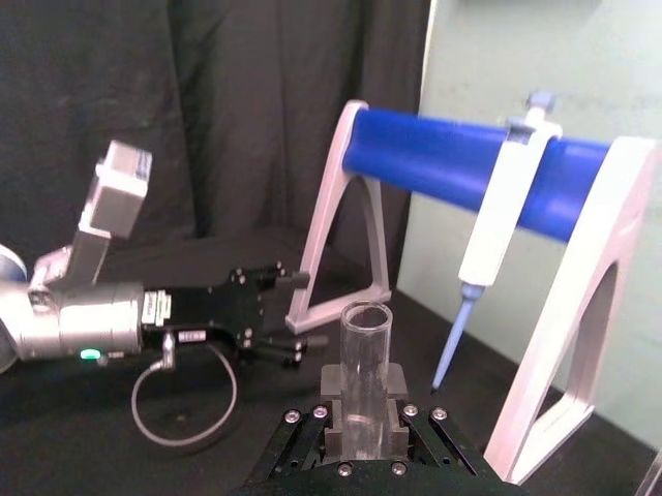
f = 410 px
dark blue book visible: No
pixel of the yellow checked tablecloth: No yellow checked tablecloth in view
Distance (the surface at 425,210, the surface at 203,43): 57.6 centimetres
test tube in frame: Yes
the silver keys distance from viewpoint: Not in the image
